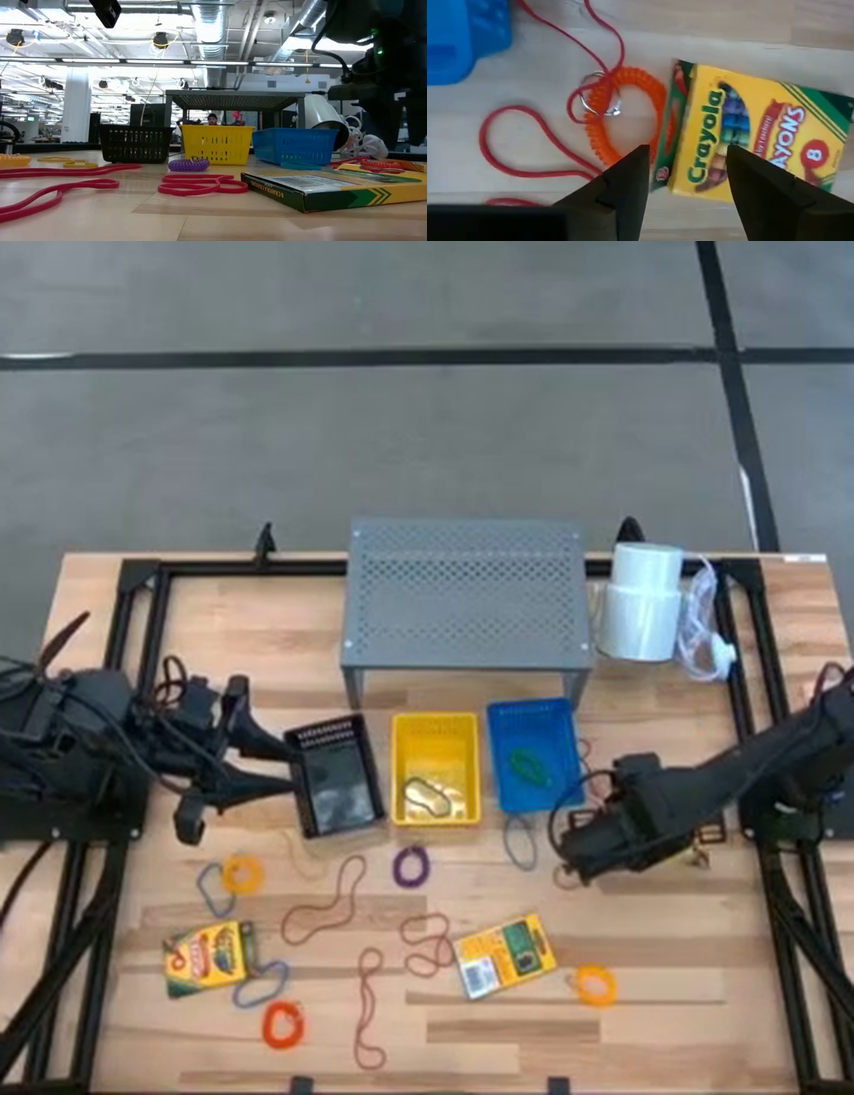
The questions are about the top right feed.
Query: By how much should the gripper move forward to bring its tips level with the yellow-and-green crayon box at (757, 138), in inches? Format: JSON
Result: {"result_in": 1.1}
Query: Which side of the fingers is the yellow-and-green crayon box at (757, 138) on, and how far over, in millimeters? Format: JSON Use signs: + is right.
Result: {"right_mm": 40}
